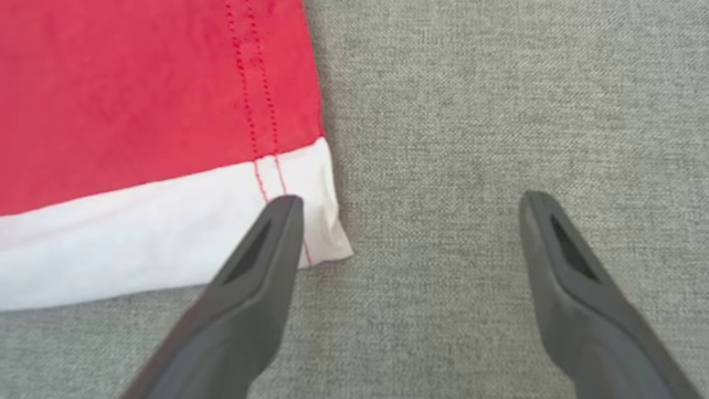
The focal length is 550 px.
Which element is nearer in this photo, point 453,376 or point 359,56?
point 453,376

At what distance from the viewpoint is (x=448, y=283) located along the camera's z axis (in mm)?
132

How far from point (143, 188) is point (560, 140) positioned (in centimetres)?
10.6

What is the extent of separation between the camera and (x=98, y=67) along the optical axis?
14.0 cm

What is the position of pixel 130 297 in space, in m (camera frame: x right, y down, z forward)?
(-0.056, 0.025, 0.145)

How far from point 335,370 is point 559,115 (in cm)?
8.7

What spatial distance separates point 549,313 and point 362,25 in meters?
0.104

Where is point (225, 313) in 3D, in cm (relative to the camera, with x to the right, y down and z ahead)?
(-1.9, 1.7, 8.4)

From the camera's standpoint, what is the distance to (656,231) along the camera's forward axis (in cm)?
12.6

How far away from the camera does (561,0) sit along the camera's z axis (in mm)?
149

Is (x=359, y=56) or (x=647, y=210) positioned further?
(x=359, y=56)

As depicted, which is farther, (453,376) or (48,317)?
(48,317)

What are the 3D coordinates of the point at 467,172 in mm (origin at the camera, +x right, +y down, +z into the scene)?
(29, -7, 138)

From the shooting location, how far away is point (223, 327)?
0.082 m

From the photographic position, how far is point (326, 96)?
151mm

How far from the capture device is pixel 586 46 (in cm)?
14.3

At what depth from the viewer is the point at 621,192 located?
5.12 inches

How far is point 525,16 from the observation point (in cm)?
14.9

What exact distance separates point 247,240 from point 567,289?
0.056 meters

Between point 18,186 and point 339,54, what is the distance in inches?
3.43

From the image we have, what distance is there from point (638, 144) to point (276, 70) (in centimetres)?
9.5
